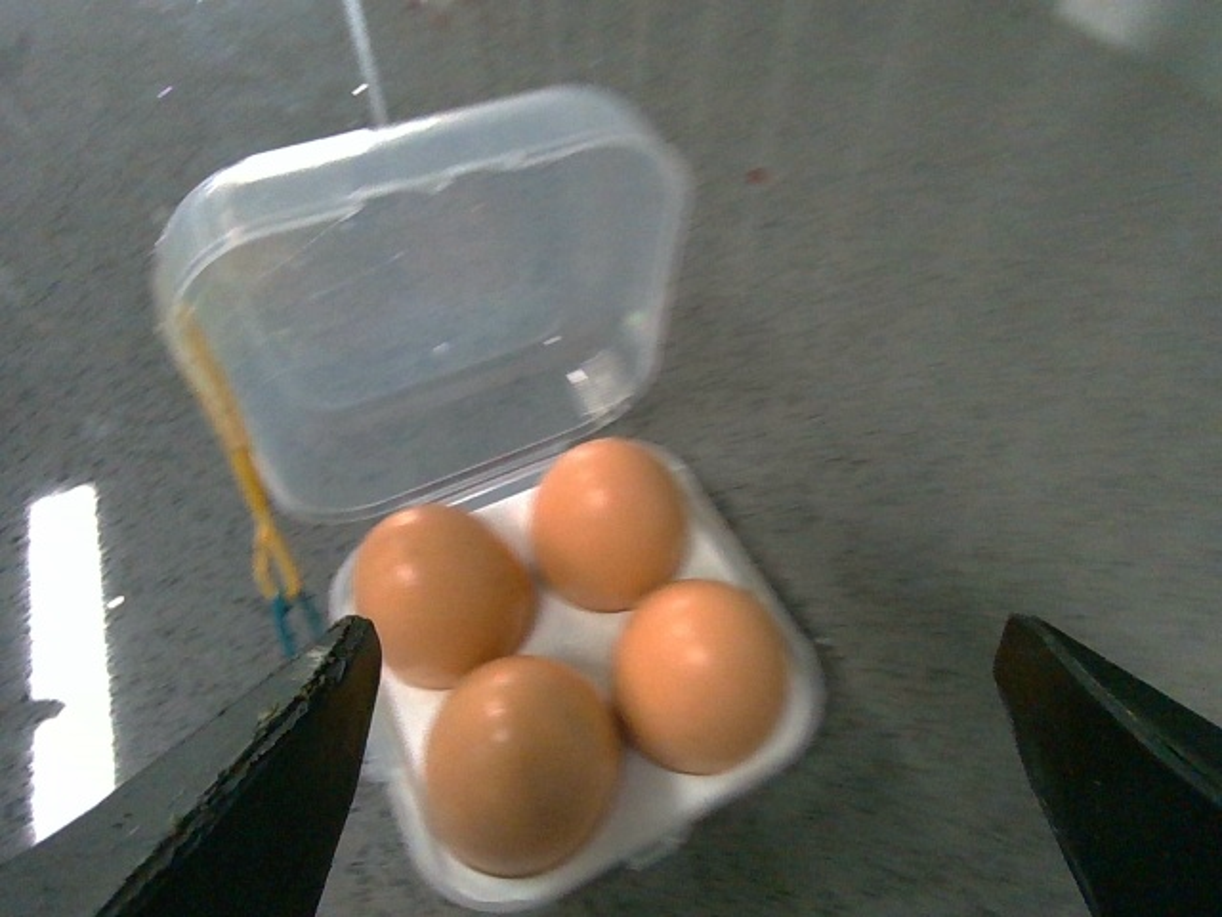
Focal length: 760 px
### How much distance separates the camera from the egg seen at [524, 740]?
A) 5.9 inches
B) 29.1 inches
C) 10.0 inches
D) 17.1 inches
A

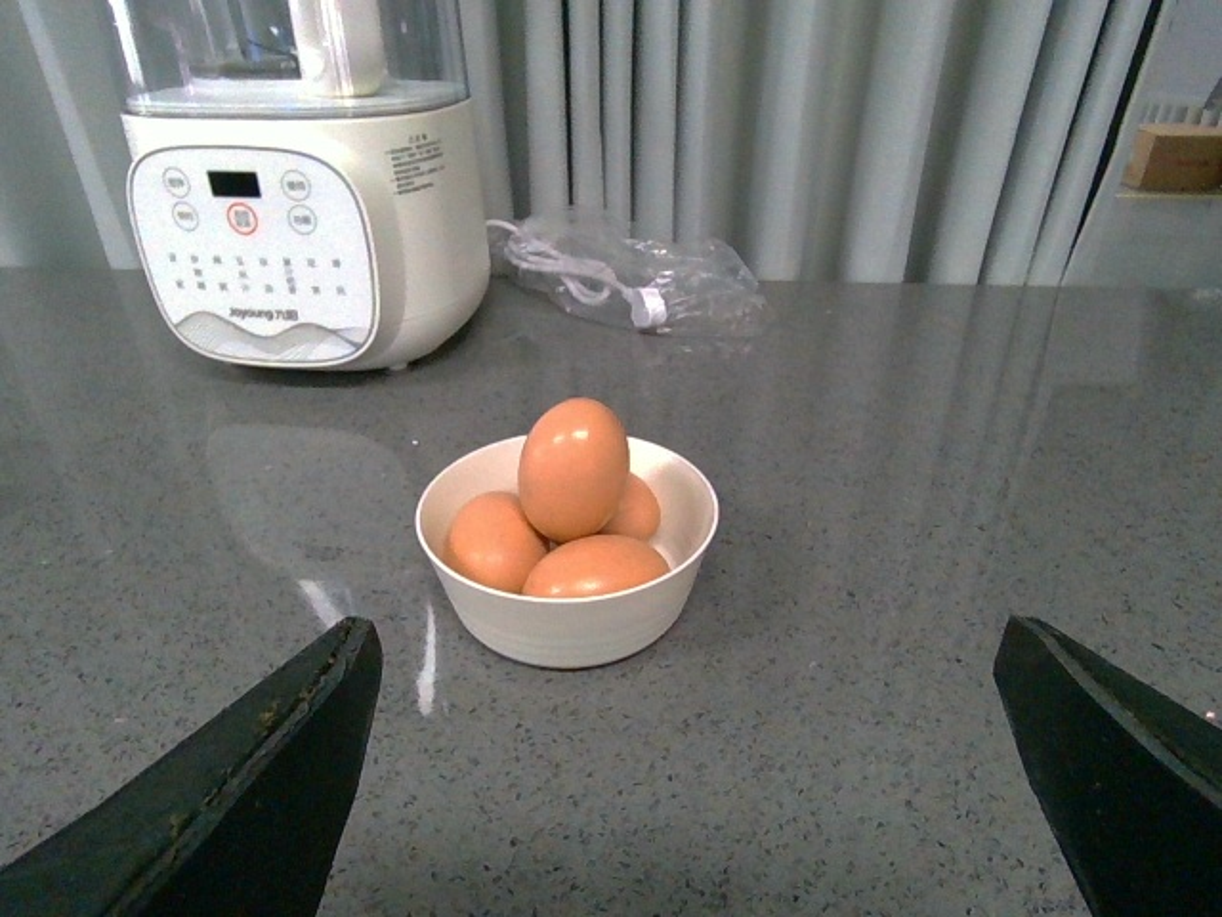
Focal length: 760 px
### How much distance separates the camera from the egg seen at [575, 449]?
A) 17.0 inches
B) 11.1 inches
B

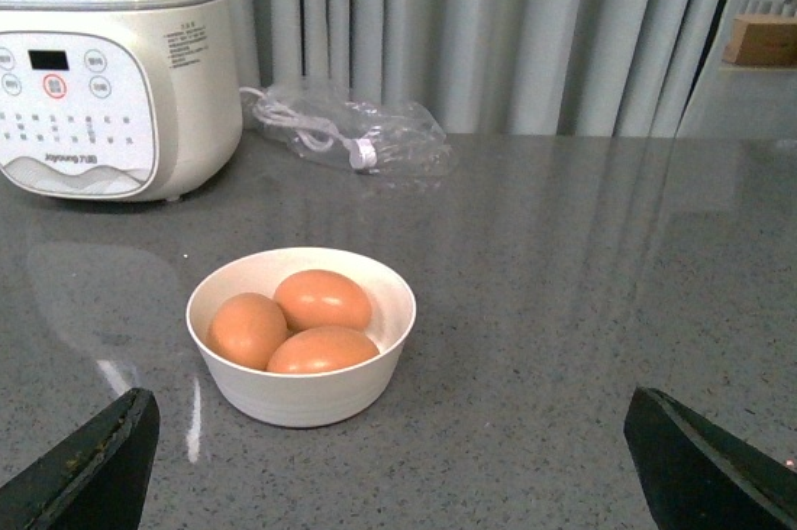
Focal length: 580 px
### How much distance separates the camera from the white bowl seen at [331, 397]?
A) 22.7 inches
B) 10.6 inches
B

